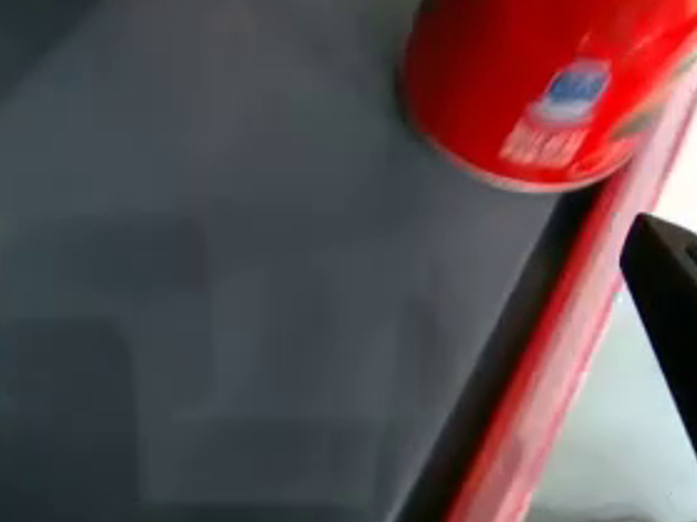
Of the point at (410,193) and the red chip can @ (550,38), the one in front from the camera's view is the red chip can @ (550,38).
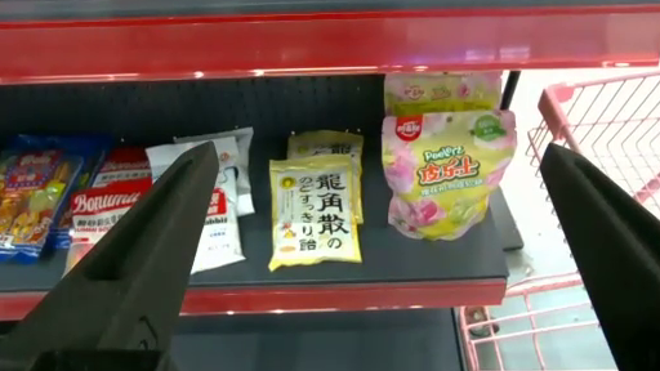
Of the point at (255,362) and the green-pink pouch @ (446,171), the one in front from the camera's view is the green-pink pouch @ (446,171).
